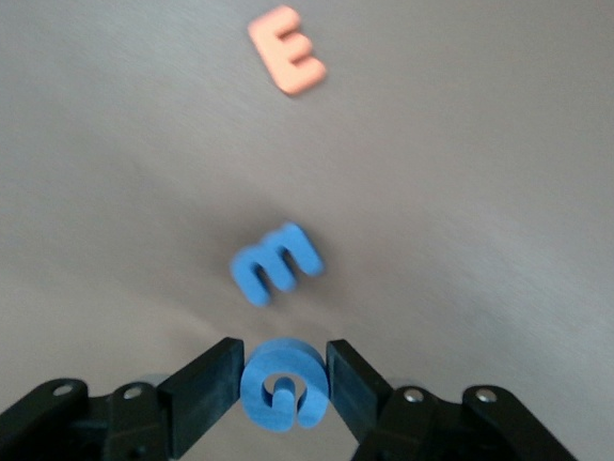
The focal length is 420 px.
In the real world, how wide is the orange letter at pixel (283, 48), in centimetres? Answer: 2.1 cm
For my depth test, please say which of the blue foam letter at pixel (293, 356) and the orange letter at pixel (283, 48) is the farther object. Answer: the orange letter
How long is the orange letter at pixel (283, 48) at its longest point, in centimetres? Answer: 3.4 cm
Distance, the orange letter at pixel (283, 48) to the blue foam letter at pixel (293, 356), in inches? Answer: 4.8 in
